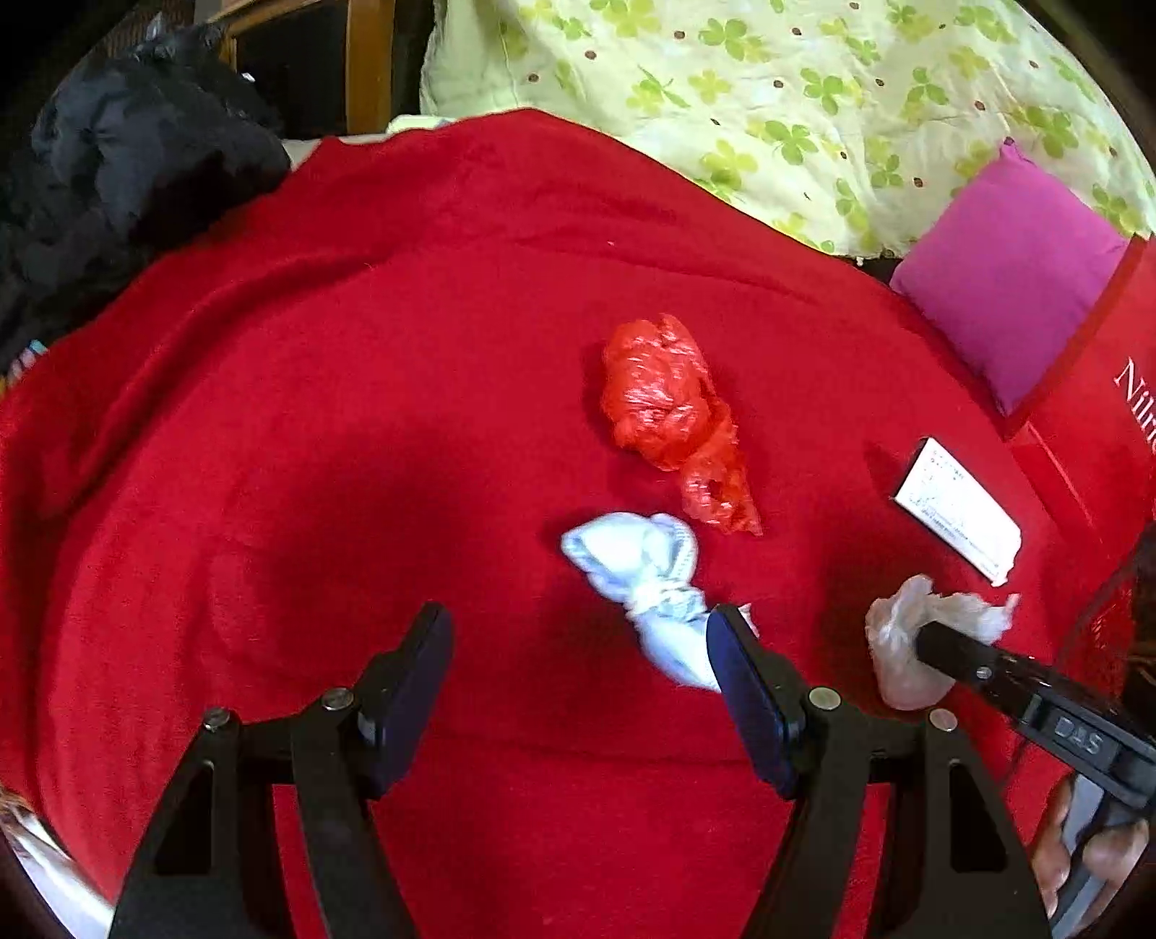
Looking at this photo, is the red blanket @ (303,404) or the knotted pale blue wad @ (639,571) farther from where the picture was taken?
The red blanket is more distant.
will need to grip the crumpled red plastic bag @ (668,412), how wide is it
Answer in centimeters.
I'd put it at 5.0 centimeters.
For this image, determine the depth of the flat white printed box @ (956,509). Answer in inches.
Somewhere near 7.6 inches.
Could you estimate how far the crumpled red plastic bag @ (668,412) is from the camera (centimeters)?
It's roughly 20.0 centimeters from the lens.
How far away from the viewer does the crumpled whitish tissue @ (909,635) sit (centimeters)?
The depth is 14.4 centimeters.
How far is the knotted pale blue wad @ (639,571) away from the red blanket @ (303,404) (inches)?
approx 7.9 inches
